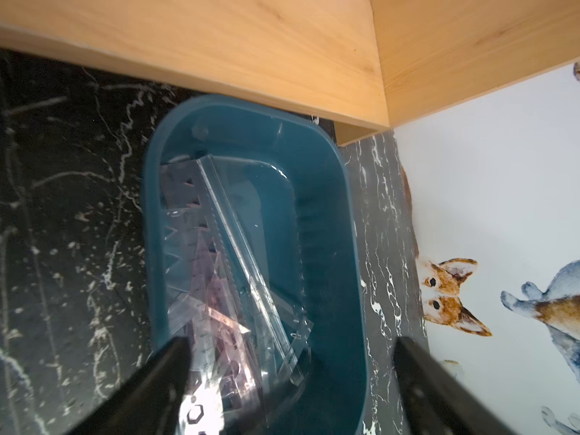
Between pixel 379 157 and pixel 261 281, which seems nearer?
pixel 261 281

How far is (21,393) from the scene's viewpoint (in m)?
0.12

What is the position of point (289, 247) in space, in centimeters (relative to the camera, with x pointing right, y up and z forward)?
(-0.1, -2.8, 24.6)

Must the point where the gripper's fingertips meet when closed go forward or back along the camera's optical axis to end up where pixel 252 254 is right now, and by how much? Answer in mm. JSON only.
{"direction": "forward", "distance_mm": 118}

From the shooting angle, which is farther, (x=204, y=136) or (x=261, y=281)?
(x=261, y=281)

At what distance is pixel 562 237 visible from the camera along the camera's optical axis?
0.38m

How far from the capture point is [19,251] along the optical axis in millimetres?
125

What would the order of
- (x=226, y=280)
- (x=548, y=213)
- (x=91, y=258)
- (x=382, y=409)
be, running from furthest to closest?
(x=548, y=213), (x=382, y=409), (x=226, y=280), (x=91, y=258)

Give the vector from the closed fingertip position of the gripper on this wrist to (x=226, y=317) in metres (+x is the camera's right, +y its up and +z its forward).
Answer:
(-0.051, -0.024, 0.095)

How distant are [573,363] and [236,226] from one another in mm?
579

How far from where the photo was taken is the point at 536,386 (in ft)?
1.41

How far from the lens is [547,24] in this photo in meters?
0.18

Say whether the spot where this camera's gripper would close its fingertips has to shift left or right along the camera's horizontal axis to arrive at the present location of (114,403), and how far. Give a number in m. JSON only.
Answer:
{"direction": "left", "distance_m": 0.047}

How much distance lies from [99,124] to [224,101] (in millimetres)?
83

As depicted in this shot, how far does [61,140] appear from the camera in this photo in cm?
13.8

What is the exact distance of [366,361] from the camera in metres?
0.21

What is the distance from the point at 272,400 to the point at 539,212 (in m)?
0.48

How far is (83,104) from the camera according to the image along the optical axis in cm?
14.6

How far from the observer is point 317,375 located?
0.24 m

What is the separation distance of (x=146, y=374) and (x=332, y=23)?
0.25 meters

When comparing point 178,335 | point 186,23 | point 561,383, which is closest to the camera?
point 186,23

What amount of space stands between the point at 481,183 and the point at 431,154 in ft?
0.32

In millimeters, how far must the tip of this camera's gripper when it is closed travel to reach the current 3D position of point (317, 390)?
168

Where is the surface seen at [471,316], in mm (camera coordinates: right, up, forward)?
(362, -185, 482)

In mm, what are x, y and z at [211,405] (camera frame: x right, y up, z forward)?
(-56, -127, 179)

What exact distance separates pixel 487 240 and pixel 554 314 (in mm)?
140

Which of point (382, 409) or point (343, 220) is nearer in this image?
point (343, 220)
